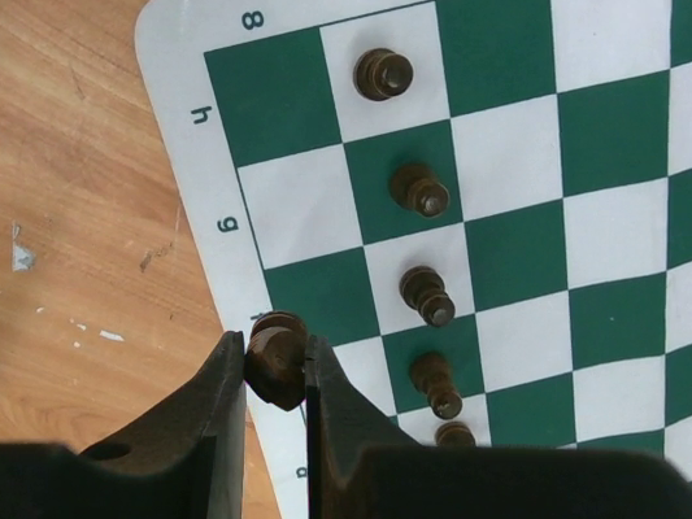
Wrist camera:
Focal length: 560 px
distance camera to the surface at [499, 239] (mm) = 210
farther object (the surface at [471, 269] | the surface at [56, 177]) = surface at [471, 269]
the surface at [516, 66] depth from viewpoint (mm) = 190
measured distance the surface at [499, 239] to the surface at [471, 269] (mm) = 15
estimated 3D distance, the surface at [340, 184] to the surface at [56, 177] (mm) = 95
